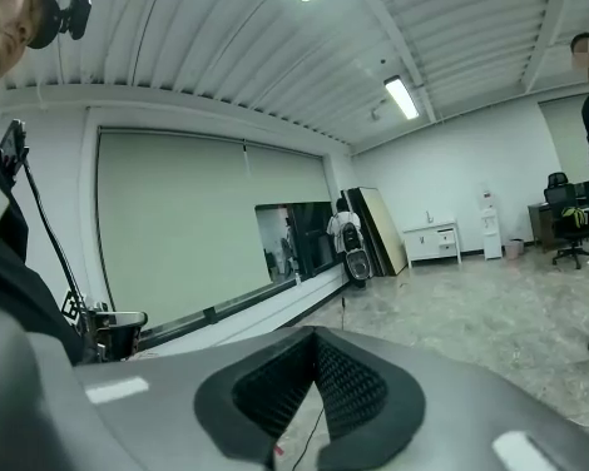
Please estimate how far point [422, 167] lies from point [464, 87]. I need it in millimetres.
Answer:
Approximately 1730 mm
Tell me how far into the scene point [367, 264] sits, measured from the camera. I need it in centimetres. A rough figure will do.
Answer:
Approximately 277 cm
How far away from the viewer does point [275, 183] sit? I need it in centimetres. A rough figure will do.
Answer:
Approximately 287 cm
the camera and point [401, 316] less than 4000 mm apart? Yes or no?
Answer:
Yes
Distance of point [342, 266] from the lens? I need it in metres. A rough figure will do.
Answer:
Approximately 3.48 m
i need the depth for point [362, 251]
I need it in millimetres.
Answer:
Approximately 2792 mm
